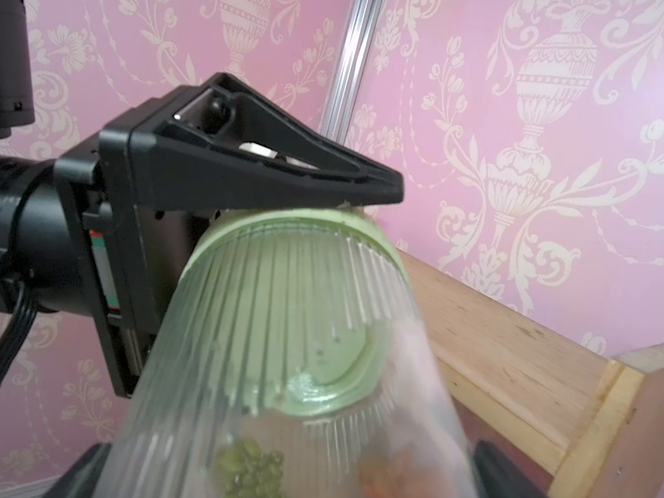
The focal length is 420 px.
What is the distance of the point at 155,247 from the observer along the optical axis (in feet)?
0.41

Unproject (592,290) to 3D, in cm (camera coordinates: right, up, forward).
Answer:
(26.9, -3.9, 47.5)

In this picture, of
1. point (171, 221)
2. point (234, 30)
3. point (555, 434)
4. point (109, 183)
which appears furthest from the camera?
point (234, 30)

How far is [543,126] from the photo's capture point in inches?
20.18

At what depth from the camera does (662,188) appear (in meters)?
0.44

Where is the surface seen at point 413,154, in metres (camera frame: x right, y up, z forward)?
(0.119, 0.134, 0.641)

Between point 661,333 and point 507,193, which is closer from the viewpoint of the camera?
point 661,333

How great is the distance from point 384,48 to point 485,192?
293 mm

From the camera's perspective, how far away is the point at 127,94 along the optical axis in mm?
517

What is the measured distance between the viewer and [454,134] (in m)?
0.60

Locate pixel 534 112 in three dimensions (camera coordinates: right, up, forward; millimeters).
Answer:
(236, 152, 520)

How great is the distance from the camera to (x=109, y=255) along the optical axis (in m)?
0.12

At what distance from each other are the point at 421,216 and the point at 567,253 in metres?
0.19

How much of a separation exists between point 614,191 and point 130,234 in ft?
1.61

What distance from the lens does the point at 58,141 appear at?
48.3 cm

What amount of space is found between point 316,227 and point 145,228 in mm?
51

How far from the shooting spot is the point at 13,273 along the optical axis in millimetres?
140

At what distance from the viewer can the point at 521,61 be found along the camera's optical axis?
53.3 centimetres

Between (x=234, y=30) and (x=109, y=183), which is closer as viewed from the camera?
(x=109, y=183)

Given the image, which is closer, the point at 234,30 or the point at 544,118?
the point at 544,118

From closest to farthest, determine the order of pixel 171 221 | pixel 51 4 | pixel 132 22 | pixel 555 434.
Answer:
pixel 171 221
pixel 555 434
pixel 51 4
pixel 132 22

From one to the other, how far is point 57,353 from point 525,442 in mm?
601

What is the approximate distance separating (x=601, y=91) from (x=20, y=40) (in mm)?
526
